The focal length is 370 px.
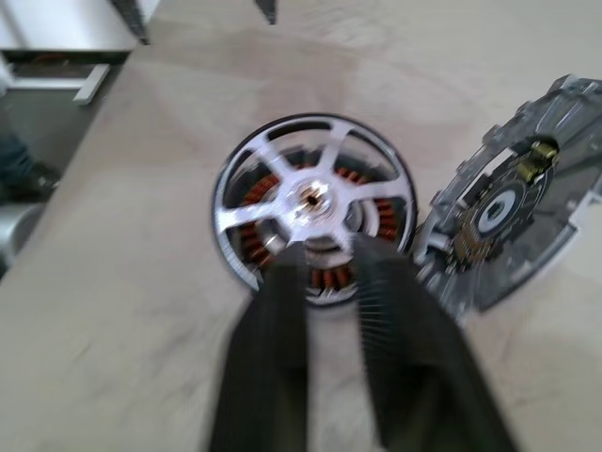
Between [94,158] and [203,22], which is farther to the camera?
[203,22]

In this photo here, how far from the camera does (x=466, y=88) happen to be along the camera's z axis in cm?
29.1

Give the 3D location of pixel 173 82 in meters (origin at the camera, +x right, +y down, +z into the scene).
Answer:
(-0.095, -0.110, 0.285)

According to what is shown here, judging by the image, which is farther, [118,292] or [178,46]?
[178,46]

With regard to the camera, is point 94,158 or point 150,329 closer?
point 150,329

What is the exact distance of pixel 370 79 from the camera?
11.51 inches

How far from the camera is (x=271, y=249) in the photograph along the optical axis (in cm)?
14.1

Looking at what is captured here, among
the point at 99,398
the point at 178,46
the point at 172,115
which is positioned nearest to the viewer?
the point at 99,398

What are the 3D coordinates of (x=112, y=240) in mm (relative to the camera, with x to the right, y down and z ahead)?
(-96, 8, 192)

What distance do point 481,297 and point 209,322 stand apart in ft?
0.365

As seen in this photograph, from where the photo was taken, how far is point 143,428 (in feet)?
0.455

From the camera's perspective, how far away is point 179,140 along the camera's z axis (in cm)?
24.3

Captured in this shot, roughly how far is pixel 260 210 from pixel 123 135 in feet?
0.501

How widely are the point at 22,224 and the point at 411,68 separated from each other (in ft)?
1.179

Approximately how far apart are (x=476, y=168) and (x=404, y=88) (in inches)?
6.48

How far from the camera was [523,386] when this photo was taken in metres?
0.150

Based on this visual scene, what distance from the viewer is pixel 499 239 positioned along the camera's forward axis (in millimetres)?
115

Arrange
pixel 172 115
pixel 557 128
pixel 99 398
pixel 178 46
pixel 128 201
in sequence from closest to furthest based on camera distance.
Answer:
pixel 557 128 → pixel 99 398 → pixel 128 201 → pixel 172 115 → pixel 178 46

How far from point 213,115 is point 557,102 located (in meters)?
0.205

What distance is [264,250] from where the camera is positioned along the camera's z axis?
0.147 meters

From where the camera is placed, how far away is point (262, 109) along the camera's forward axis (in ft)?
0.875

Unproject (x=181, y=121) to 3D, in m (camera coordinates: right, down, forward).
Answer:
(-0.080, -0.071, 0.255)
